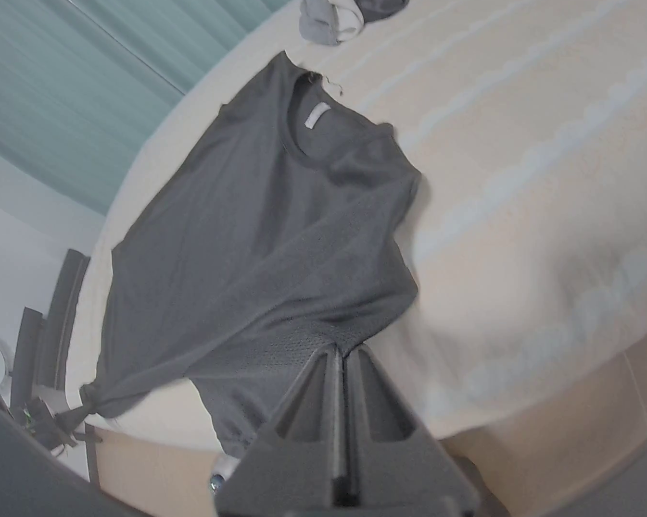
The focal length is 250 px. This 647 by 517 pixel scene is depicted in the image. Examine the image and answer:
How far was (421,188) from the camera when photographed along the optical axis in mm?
141

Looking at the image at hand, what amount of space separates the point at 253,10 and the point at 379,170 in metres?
1.631

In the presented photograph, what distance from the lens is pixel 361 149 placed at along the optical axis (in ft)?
0.534

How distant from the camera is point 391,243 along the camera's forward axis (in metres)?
0.129

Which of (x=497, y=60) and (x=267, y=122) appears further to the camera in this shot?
(x=267, y=122)

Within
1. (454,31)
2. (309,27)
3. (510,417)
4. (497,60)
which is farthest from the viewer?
(309,27)

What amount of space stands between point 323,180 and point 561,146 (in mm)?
157

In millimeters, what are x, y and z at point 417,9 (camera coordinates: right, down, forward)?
(122, -319, 211)

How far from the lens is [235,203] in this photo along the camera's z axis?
0.789ft

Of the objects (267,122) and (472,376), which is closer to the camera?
(472,376)

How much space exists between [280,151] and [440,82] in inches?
6.13

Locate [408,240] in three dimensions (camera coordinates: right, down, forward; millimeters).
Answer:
(47, -9, 133)

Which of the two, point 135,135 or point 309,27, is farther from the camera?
point 135,135

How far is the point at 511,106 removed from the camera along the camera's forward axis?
0.117 metres

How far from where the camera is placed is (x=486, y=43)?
140mm

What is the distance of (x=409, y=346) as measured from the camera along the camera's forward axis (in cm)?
12.2

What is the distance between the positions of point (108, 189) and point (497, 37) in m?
2.716

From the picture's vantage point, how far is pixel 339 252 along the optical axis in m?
0.142

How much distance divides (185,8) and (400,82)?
1.624m

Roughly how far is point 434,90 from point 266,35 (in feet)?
2.526

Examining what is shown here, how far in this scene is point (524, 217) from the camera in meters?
0.101

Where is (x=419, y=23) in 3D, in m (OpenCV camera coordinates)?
(0.112, -0.271, 0.199)

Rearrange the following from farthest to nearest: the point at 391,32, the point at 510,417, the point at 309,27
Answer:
the point at 309,27, the point at 391,32, the point at 510,417
